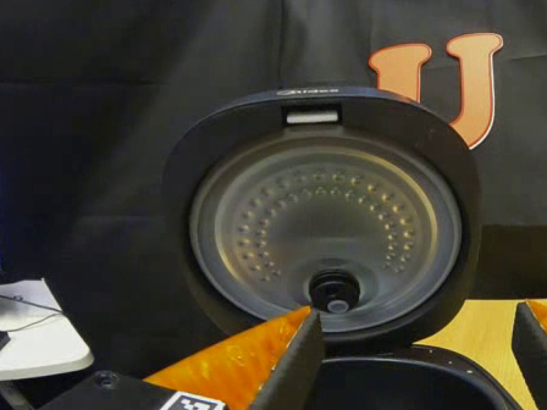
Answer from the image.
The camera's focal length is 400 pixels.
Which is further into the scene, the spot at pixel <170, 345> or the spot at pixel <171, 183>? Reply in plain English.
The spot at pixel <170, 345>, I'd say.
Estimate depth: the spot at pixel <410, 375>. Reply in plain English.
Roughly 11.1 inches.
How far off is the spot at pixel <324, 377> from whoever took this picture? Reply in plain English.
The spot at pixel <324, 377> sits about 12.1 inches away.
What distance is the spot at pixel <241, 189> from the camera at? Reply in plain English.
About 9.9 inches.
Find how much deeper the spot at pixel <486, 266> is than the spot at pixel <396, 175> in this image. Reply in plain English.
17.4 inches behind.
